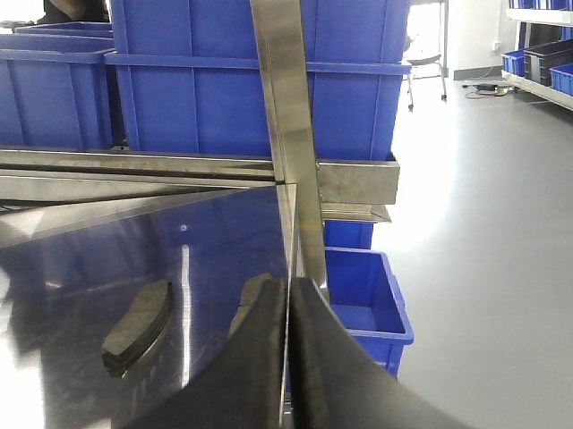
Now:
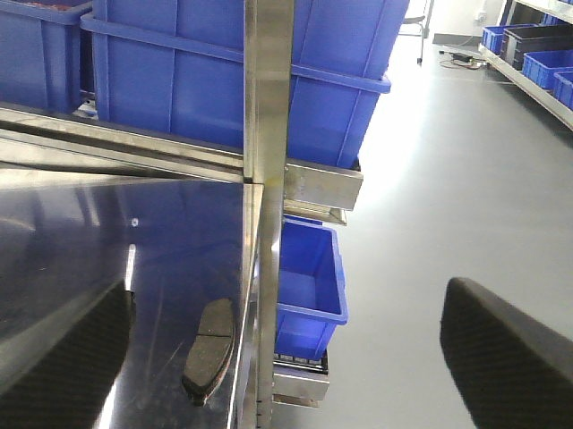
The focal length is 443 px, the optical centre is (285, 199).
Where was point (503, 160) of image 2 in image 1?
[553, 173]
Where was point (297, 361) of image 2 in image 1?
hidden
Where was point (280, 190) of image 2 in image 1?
[315, 187]
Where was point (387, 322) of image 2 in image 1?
[461, 352]
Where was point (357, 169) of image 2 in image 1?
[392, 159]
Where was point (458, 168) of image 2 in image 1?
[506, 188]
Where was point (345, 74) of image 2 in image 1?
[361, 63]
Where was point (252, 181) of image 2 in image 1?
[284, 183]
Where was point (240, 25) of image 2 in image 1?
[251, 33]
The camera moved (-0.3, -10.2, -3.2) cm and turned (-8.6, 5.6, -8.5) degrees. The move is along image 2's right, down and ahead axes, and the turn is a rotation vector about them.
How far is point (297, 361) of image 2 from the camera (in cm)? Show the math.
Match in image 1: hidden, so can't triangulate
Estimated depth: about 111.9 cm
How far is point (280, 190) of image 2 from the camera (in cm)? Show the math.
Match in image 1: (315, 187)
Lens distortion: small
Corrected for the turn = (315, 187) rotated by (8.6, -5.6, 8.5) degrees = (278, 121)
Shift in y = 121 - 190 = -69 px
Pixels from centre = 121 - 199 = -78 px
Depth = (focal length * move down - pixels from centre * move ahead) / shift = (443 * (-10.2) - (-78) * (-3.2)) / (-69) = (-4518.6 - 249.6) / (-69) = -4768.2 / (-69) = 69.1 cm
